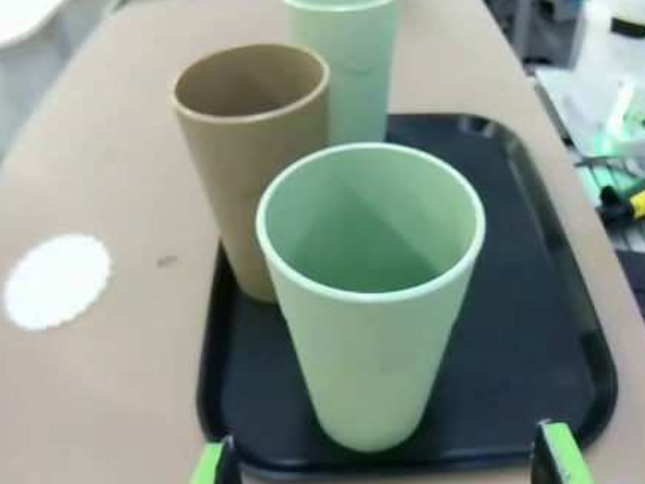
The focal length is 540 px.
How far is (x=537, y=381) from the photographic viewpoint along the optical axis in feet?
1.044

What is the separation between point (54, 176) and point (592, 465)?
52.5cm

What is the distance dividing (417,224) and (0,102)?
140.7cm

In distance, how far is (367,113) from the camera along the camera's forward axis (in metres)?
0.416

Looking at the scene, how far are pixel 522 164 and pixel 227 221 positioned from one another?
10.89 inches

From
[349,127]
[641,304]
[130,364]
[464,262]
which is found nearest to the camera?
[464,262]

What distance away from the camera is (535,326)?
1.137 ft

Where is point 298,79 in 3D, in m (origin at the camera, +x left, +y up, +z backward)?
(0.015, 0.097, -0.315)

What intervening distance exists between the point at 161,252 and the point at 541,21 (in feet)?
9.497

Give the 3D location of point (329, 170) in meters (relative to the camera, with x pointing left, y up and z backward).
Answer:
(-0.003, 0.031, -0.233)

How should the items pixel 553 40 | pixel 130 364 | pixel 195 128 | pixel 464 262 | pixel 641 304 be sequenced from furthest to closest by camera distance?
pixel 553 40 > pixel 641 304 > pixel 130 364 > pixel 195 128 > pixel 464 262

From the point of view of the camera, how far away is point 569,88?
747mm

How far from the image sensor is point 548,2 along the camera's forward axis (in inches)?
106.37

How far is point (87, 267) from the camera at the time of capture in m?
0.412

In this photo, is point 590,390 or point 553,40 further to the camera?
point 553,40

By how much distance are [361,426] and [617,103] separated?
2.118ft

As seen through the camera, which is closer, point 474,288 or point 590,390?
point 590,390

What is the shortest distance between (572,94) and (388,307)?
27.98 inches

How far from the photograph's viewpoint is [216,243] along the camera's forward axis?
42.3cm

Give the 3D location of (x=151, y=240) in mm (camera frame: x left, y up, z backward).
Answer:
(139, 2, -429)

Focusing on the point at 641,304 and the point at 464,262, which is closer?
the point at 464,262

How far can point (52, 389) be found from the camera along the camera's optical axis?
33.7 cm

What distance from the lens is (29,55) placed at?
114.5 centimetres
